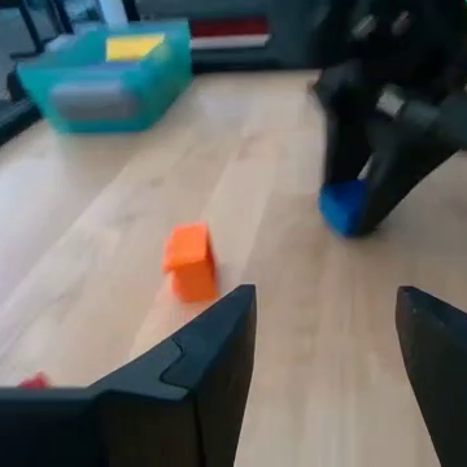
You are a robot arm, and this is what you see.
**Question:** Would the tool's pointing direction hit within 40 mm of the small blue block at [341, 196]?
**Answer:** Yes

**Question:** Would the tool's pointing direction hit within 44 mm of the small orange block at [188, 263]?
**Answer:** No

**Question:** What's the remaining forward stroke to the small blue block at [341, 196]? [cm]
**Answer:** Approximately 16.7 cm

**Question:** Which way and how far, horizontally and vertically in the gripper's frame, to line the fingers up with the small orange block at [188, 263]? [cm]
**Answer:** Left: 6.3 cm, then down: 3.3 cm

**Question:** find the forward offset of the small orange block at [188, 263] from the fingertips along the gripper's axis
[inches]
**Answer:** Approximately 4.2 in

